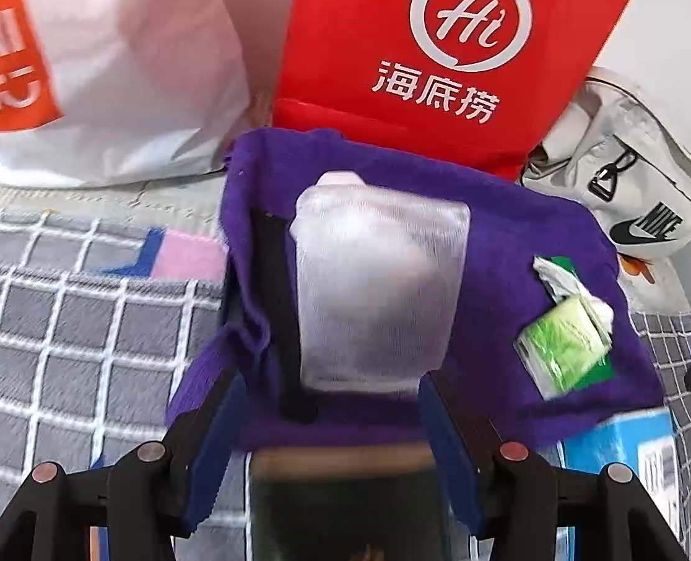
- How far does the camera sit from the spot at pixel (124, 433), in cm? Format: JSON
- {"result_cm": 15.8}
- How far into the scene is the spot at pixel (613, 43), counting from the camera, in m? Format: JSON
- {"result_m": 0.290}
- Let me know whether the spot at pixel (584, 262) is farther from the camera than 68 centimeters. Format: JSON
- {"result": false}
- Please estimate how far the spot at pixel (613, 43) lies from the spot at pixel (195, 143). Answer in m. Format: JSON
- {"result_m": 0.452}
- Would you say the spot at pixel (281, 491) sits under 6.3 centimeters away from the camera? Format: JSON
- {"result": false}
